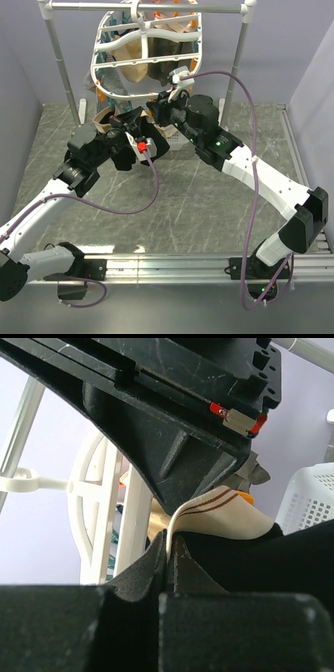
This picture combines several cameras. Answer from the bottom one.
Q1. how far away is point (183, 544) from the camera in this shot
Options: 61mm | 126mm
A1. 126mm

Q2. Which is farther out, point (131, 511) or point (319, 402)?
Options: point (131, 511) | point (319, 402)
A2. point (319, 402)

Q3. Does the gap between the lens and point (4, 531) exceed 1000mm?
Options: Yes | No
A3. No

